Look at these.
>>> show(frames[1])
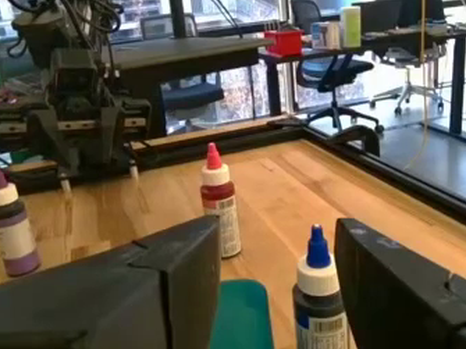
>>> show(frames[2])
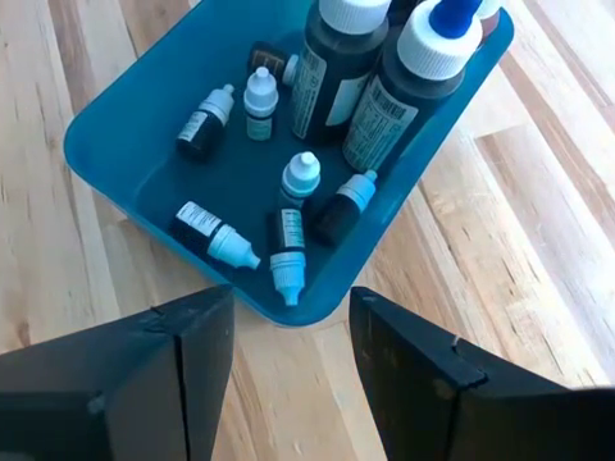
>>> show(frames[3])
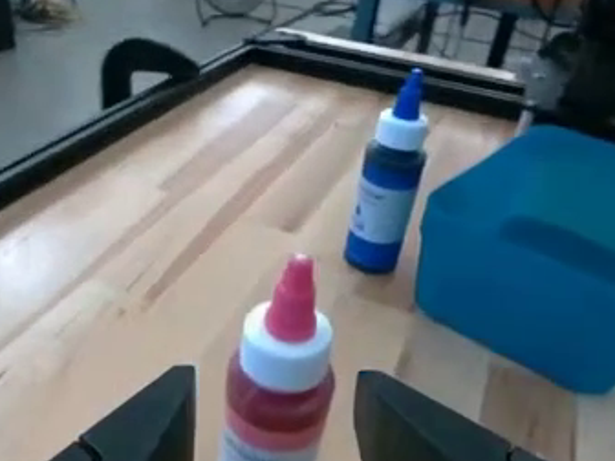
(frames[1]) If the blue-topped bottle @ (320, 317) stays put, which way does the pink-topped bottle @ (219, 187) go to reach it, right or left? right
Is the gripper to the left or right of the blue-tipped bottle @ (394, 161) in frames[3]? left
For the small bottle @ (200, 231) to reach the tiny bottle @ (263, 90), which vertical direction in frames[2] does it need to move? up
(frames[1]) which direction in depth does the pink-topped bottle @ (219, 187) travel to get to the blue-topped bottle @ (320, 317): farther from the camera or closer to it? closer
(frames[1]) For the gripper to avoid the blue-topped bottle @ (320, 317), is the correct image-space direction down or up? up
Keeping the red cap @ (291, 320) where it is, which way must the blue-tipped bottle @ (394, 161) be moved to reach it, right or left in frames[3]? left
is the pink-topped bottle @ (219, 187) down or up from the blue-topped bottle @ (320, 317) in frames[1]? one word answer up
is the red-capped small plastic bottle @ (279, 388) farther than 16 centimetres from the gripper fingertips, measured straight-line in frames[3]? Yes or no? no
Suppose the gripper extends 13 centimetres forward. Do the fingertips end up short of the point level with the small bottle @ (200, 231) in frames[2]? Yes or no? no
